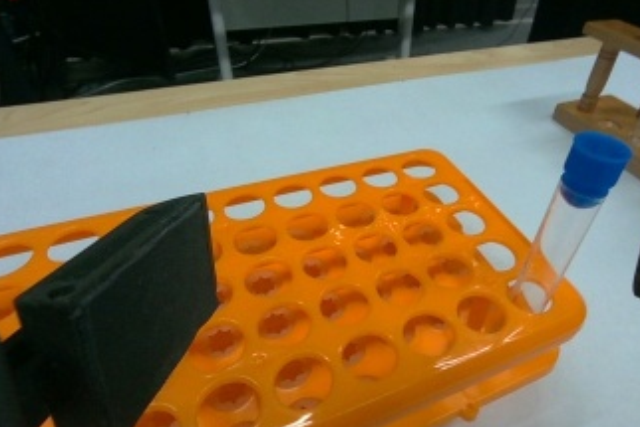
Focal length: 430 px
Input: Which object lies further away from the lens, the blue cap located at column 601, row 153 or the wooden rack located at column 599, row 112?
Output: the wooden rack
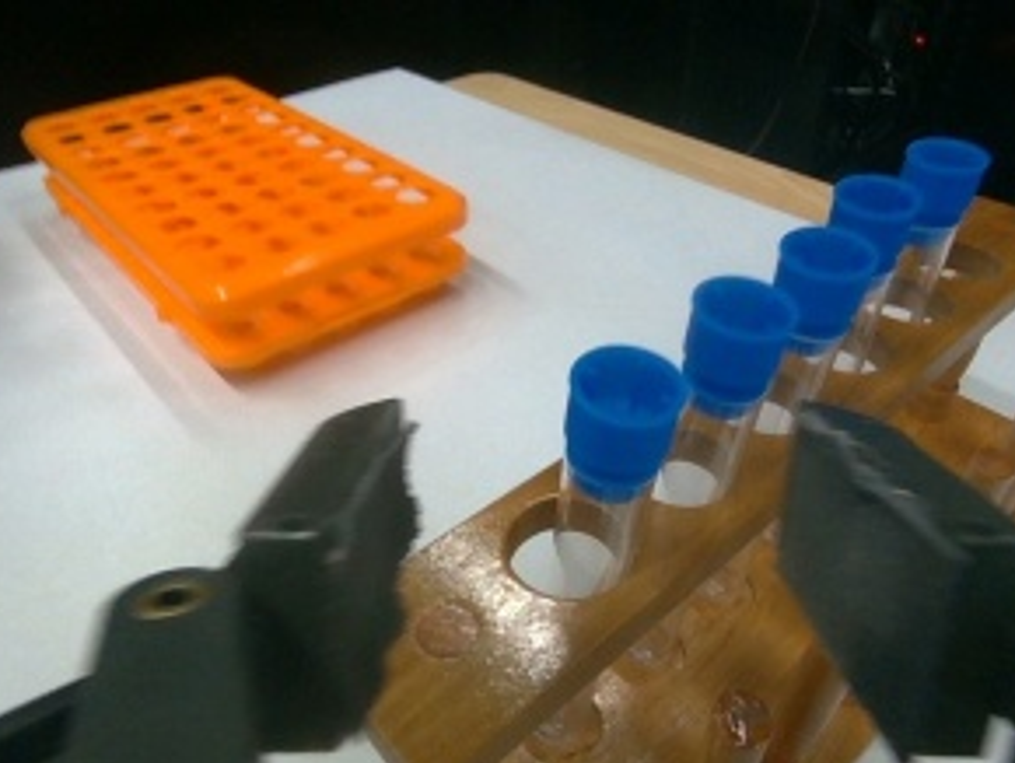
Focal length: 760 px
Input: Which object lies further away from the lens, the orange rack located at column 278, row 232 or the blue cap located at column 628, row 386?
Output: the orange rack
